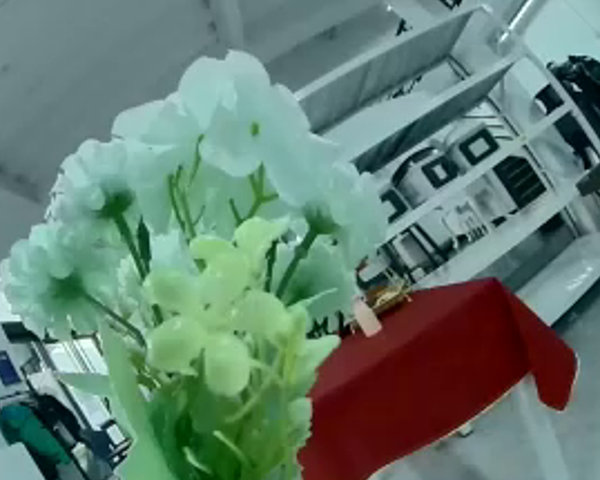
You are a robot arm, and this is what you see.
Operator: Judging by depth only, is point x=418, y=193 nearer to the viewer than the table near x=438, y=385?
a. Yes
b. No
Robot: b
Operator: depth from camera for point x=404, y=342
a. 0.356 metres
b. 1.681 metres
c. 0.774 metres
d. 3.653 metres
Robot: c
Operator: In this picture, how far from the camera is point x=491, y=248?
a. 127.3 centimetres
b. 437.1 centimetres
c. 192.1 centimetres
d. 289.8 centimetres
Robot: c
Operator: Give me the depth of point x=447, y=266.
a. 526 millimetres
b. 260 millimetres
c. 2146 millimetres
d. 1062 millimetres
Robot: c
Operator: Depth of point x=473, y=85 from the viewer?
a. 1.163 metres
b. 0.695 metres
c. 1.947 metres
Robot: c
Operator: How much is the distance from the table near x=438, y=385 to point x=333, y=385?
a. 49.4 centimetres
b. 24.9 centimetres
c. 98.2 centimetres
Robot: b
